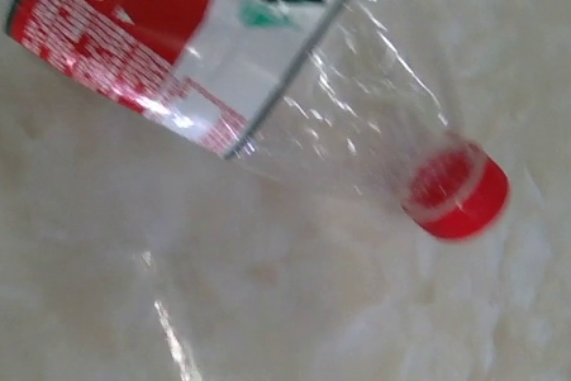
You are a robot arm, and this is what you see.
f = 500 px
Query: If a tracker's offset is estimated x minus true x (rightward positive), and it put the estimate on the bottle near (281, 51) when the truth was the red cap near (461, 189), is the offset negative or positive?
Result: negative
Query: Turn the picture a quarter turn clockwise: would the red cap near (461, 189) be below or above the bottle near (281, 51)?
Result: below
Query: If you crop this photo from the bottom edge upward, is the red cap near (461, 189) the last of the two to be cut away, compared with the bottle near (281, 51)?
Result: no
Query: In image coordinates where y increases downward, which object has the smaller y value: the bottle near (281, 51) or the red cap near (461, 189)?
Result: the bottle
